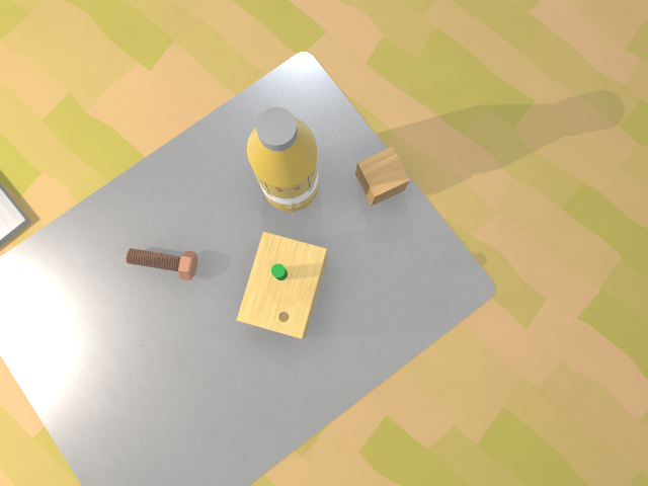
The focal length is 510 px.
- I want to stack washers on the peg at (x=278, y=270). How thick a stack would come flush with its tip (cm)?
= 2.7
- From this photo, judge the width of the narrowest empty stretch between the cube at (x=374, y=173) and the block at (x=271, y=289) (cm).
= 7.2
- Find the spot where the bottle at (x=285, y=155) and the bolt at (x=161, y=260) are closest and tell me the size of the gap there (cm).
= 8.9
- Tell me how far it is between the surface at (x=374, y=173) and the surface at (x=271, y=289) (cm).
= 15.2
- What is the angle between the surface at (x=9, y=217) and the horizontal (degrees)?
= 0
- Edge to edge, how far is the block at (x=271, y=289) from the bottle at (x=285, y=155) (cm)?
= 3.7
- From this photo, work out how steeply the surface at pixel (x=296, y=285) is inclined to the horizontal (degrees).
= 0
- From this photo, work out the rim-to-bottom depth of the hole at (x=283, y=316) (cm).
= 0.5
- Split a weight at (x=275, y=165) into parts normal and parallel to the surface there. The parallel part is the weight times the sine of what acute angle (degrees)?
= 63
